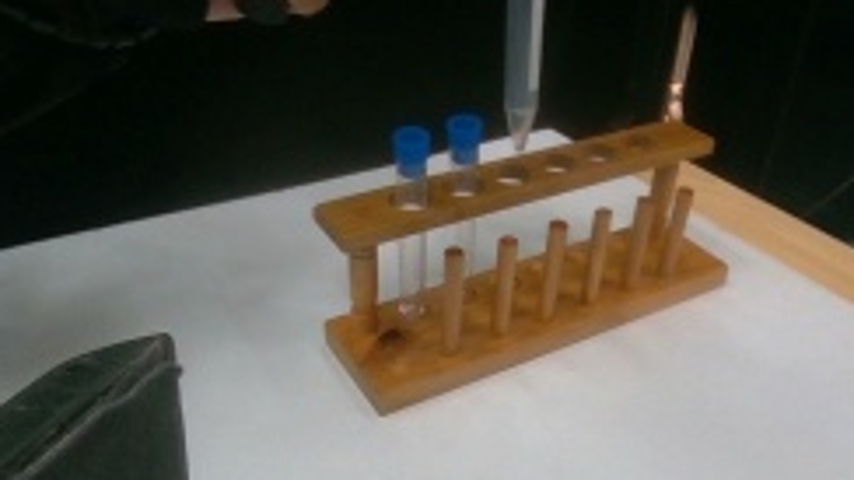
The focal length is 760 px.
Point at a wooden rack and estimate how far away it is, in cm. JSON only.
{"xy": [509, 313], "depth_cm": 39.3}
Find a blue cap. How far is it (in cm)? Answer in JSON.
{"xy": [463, 124], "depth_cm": 35.9}
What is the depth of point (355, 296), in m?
0.385
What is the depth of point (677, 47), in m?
1.500
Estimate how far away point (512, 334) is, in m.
0.402
